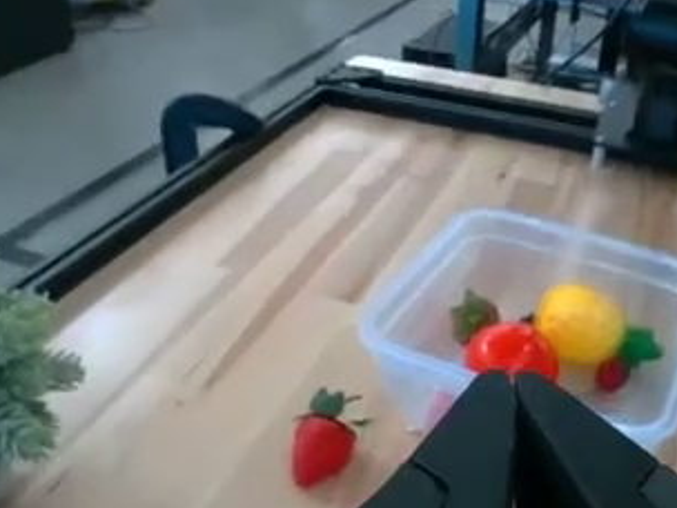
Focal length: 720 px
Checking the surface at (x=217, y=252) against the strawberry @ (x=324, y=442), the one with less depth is the strawberry @ (x=324, y=442).
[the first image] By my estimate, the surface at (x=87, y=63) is 353 centimeters from the camera.
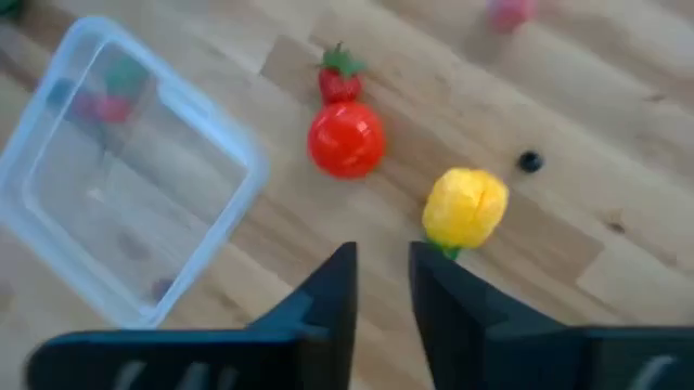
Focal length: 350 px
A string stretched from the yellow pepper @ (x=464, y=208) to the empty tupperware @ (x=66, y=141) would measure 36 centimeters.
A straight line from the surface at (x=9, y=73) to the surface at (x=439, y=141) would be 40 centimeters long.
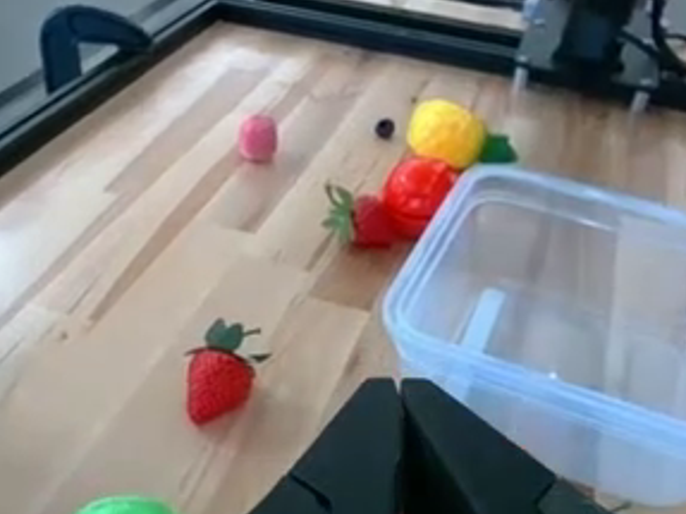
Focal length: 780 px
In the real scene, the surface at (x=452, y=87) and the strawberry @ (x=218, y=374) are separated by 43 centimeters, point to point.
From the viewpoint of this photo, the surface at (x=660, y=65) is 70 centimeters away.
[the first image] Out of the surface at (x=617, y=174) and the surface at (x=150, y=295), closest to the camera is the surface at (x=150, y=295).
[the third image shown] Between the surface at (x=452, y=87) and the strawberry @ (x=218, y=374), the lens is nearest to the strawberry @ (x=218, y=374).
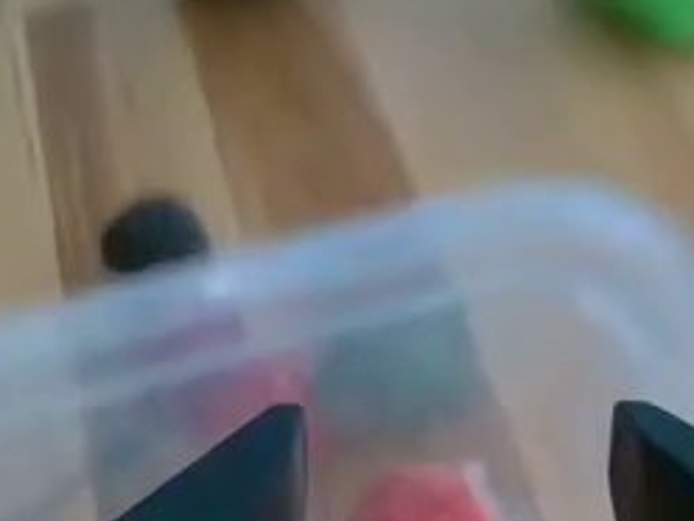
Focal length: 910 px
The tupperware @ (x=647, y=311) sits 20 centimeters from the camera.
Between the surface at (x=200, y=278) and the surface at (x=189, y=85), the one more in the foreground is the surface at (x=200, y=278).
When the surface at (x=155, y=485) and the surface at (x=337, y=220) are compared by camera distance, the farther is the surface at (x=337, y=220).
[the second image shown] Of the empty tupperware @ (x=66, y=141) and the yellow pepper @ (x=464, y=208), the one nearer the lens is the yellow pepper.
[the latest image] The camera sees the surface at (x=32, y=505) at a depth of 19 centimeters.
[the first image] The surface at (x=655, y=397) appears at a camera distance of 41 centimeters.
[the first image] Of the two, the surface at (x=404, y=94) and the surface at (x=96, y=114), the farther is the surface at (x=96, y=114).
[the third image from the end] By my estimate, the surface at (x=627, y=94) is 23 centimeters from the camera.
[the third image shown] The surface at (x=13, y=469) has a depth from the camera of 34 centimeters.
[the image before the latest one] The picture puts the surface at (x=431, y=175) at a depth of 49 centimeters.
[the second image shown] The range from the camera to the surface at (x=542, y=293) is 26 centimeters.
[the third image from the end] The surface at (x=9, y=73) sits 33 centimeters from the camera.
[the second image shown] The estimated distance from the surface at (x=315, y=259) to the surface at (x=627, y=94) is 25 centimeters.
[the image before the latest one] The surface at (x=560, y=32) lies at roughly 73 centimeters from the camera.
